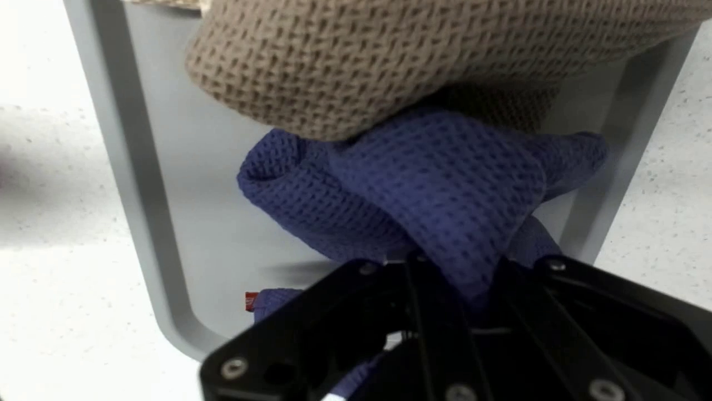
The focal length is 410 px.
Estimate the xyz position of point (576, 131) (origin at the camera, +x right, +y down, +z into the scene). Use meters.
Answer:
(0.131, -0.039, 0.246)

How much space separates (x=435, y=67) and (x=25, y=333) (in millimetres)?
381

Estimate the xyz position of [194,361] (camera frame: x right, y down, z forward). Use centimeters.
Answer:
(-13.9, 13.9, 34.1)

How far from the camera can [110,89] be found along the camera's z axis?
8.22 inches

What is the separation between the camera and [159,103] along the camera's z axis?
22.7cm

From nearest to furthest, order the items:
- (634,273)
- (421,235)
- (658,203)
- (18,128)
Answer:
(421,235), (18,128), (658,203), (634,273)

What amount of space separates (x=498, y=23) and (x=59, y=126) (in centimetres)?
24.5

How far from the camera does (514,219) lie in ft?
0.388

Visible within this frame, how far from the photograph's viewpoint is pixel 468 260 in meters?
0.112

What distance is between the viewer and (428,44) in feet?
0.356

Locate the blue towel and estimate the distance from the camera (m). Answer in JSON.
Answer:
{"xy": [434, 172], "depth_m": 0.120}

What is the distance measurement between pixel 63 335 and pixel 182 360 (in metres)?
0.092

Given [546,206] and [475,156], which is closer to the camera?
[475,156]

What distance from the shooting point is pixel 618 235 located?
0.953 ft

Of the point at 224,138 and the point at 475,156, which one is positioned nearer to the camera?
the point at 475,156

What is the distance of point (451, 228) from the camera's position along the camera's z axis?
11.4 centimetres

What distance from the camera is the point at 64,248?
10.97 inches

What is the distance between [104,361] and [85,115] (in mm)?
222
